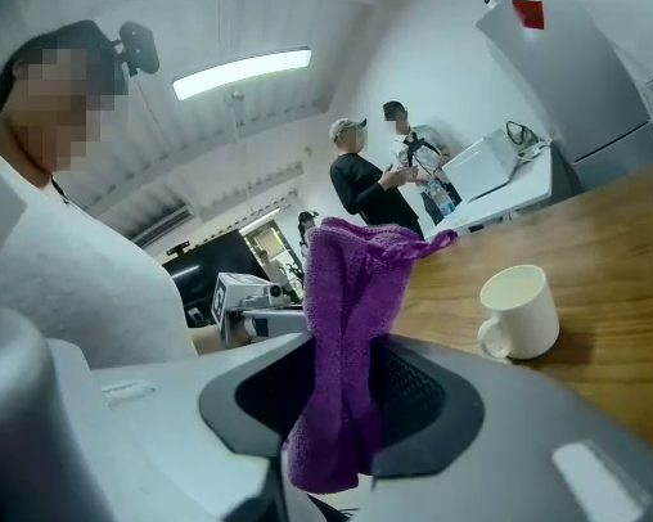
Between the point at <486, 210> and the point at <210, 383>, the one lying at greater depth is the point at <486, 210>.
Looking through the camera, the point at <418, 94> is about 55.3 inches away.
As the crow flies, the point at <210, 383> to the point at <486, 210> is 37.0 inches.
Judging by eye, the point at <252, 259> is 83.2 inches from the camera.
The camera depth at the point at <275, 324> is 8.7 inches.
The distance of the point at <275, 324> from the point at <516, 178> is about 47.5 inches.
The estimated distance from the point at <418, 94> to the point at <252, 259> is 97.6 inches.
The photo places the point at <181, 199> at a depth of 113.8 inches.
